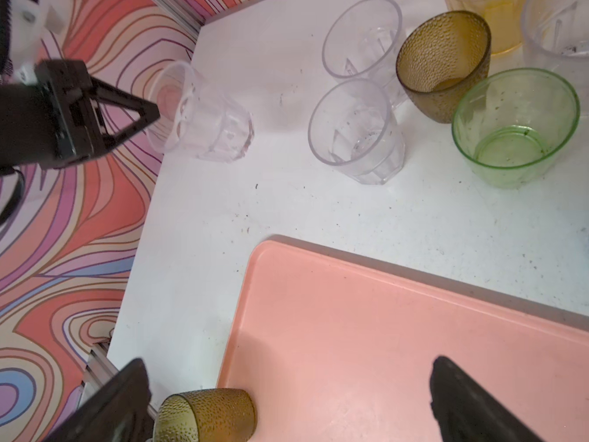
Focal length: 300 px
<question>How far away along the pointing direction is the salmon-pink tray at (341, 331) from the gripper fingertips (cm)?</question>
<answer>Along the gripper's pointing direction, the salmon-pink tray at (341, 331) lies ahead of the fingertips by 16.8 cm.</answer>
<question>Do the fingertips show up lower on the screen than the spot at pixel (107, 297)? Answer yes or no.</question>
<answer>Yes.</answer>
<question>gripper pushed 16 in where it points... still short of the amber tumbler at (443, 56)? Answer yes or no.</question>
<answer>no</answer>
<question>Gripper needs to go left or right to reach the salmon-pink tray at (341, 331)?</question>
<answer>To grasp the salmon-pink tray at (341, 331), the jaws have to slide right.</answer>
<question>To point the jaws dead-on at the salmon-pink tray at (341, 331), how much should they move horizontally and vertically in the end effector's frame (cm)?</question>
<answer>In the gripper's frame, pointing the fingers straight at the salmon-pink tray at (341, 331) calls for a shift of 6.5 cm to the right and 17.3 cm down.</answer>
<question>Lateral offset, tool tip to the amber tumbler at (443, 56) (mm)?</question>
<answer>To line the gripper up with the amber tumbler at (443, 56), it needs to move 164 mm to the right.</answer>
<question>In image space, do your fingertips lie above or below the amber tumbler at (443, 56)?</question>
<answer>In the frame, the fingertips are below the amber tumbler at (443, 56).</answer>
